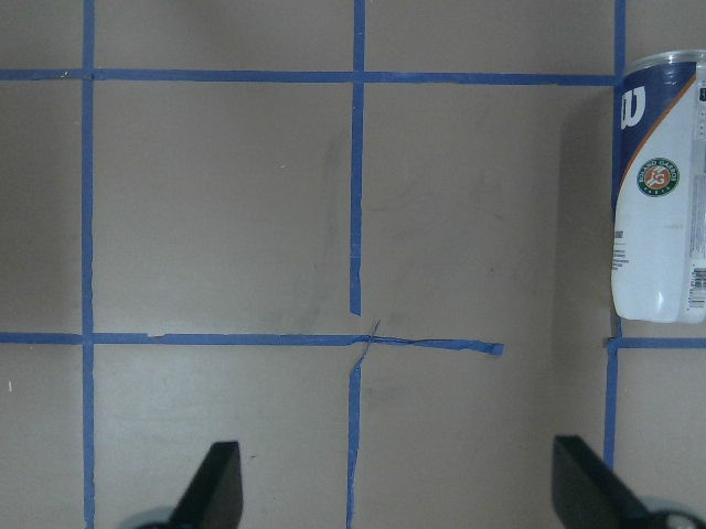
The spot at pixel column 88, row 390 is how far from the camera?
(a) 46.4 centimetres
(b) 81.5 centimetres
(a) 46.4 centimetres
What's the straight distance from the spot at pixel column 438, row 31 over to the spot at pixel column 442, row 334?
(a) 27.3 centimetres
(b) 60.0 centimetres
(a) 27.3 centimetres
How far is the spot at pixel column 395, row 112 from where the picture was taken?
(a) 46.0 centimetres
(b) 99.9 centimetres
(a) 46.0 centimetres
